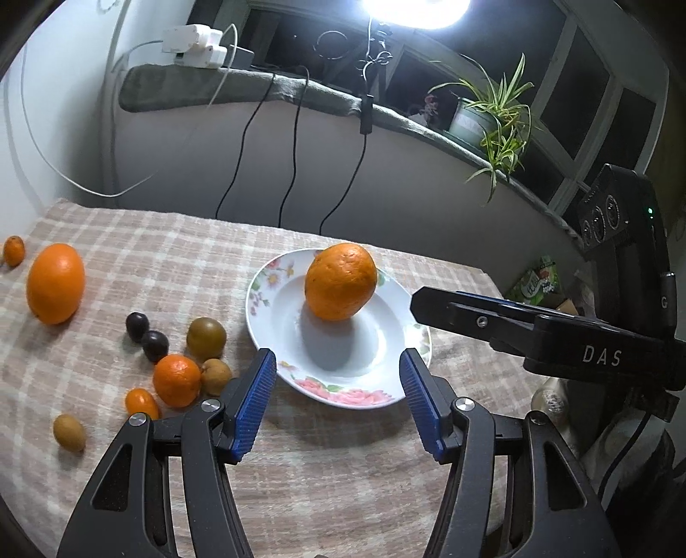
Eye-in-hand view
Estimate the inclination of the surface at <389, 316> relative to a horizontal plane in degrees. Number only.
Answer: 32
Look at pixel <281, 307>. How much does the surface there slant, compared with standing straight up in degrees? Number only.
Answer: 60
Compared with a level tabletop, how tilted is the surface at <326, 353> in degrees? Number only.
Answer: 2
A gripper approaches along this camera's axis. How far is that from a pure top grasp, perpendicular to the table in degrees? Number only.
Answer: 52
